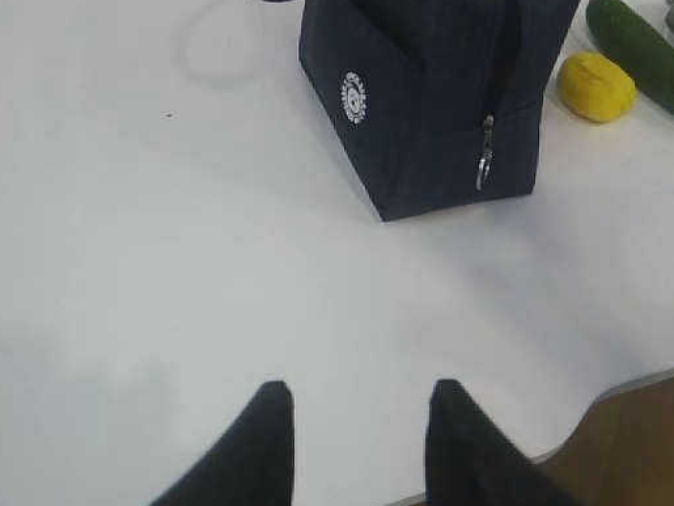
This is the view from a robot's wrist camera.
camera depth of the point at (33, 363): 388 mm
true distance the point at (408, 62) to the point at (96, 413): 272 mm
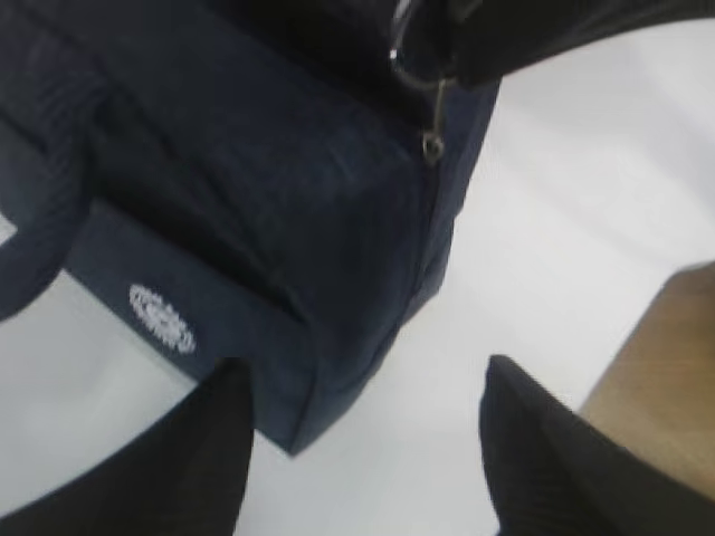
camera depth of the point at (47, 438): 264 mm
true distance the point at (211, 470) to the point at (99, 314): 229 mm
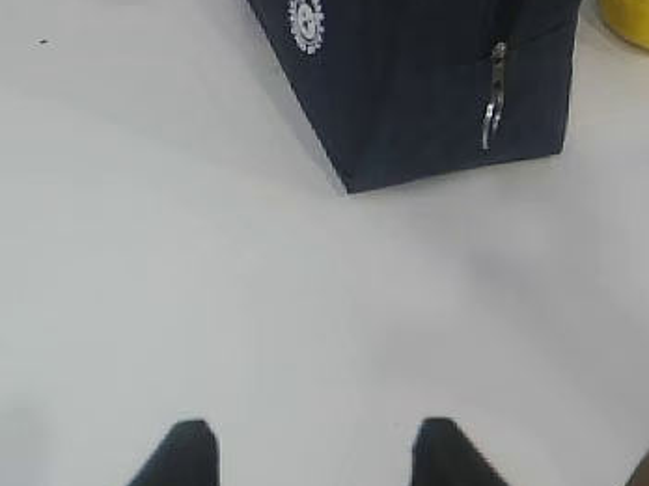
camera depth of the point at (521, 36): 406 mm
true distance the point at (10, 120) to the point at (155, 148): 80 mm
